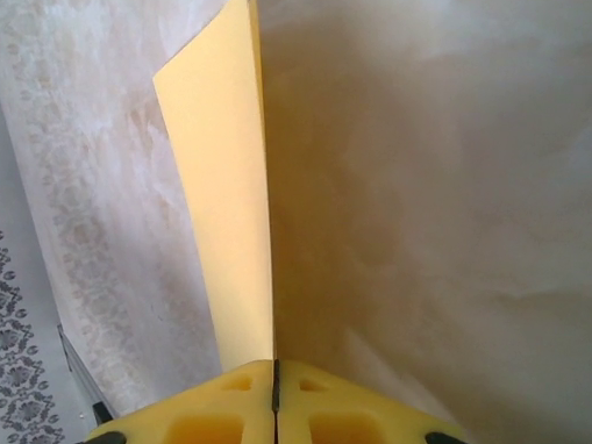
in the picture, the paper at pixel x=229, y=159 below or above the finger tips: above
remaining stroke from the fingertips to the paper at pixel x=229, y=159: 0.051 m
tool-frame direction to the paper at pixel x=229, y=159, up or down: up
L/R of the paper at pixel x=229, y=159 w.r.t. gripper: left
